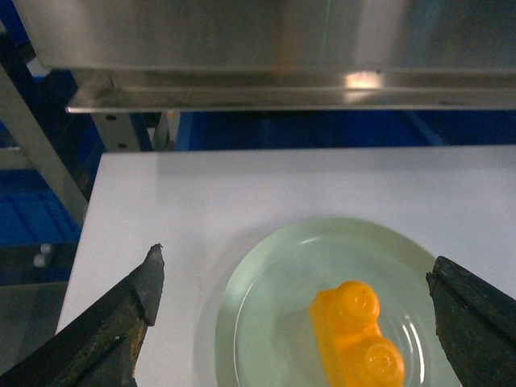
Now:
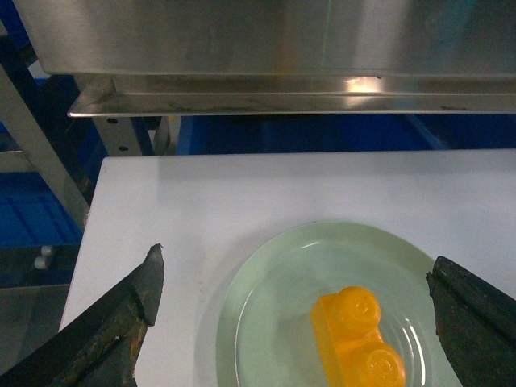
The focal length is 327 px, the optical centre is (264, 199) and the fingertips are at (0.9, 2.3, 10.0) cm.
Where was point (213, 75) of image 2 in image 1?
[211, 70]
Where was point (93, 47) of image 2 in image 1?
[90, 42]
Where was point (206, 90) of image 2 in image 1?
[205, 86]
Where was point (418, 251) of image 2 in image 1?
[418, 247]
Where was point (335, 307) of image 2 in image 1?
[334, 302]
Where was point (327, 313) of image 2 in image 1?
[326, 308]
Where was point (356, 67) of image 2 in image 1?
[356, 62]
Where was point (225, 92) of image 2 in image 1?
[224, 88]
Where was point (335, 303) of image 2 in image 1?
[334, 298]
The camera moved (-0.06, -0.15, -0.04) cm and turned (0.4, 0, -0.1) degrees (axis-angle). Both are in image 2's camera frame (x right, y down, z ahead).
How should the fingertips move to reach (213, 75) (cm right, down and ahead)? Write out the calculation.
Match in image 1: (211, 70)
Lens distortion: small
With the camera's turn undone = (211, 70) rotated by (-0.4, 0, 0.1) degrees = (211, 73)
Disparity in x = 211 - 213 = -2 px, too small to triangulate
Depth by eye ~ 21.8 cm
Right of the camera = (x - centre x) * depth / focal length = (213 - 264) * 21.8 / 327 = -3.4 cm
Down from the camera = (y - centre y) * depth / focal length = (75 - 199) * 21.8 / 327 = -8.3 cm
From the fingertips = (right, down, depth) - fingertips = (-3.4, -8.3, 21.8) - (0.9, 2.3, 10.0) = (-4.3, -10.6, 11.8) cm
Would closing now pinch that exact spot? no
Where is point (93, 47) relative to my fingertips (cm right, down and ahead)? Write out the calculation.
Match in image 1: (90, 42)
Lens distortion: small
With the camera's turn undone = (90, 42) rotated by (-0.4, 0, 0.1) degrees = (91, 44)
Disparity in y = 44 - 47 = -3 px, too small to triangulate
Depth by eye ~ 20.1 cm
Right of the camera = (x - centre x) * depth / focal length = (93 - 264) * 20.1 / 327 = -10.5 cm
Down from the camera = (y - centre y) * depth / focal length = (47 - 199) * 20.1 / 327 = -9.3 cm
From the fingertips = (right, down, depth) - fingertips = (-10.5, -9.3, 20.1) - (0.9, 2.3, 10.0) = (-11.4, -11.6, 10.1) cm
Would closing now pinch that exact spot? no
